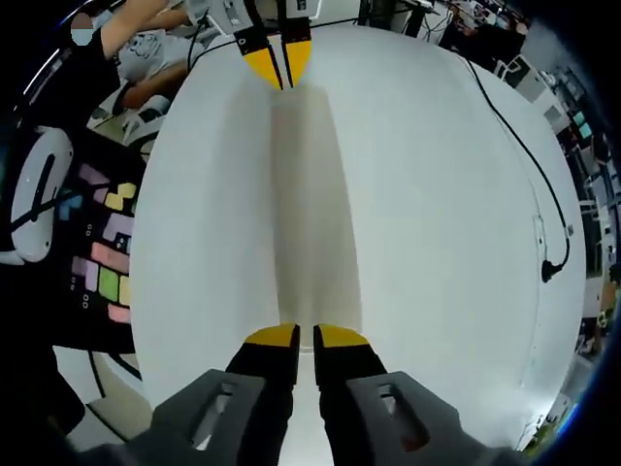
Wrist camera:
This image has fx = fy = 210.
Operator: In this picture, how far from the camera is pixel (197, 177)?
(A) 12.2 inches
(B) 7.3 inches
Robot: (B) 7.3 inches
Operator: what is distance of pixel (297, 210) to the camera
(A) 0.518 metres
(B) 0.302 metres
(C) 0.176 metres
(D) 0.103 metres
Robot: (C) 0.176 metres
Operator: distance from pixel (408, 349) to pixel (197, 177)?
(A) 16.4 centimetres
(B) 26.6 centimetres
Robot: (B) 26.6 centimetres
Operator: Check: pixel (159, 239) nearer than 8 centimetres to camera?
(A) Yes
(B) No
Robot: (B) No
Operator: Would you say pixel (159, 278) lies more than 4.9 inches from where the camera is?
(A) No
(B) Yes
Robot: (B) Yes
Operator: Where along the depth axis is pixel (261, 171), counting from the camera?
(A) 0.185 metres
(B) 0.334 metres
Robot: (A) 0.185 metres
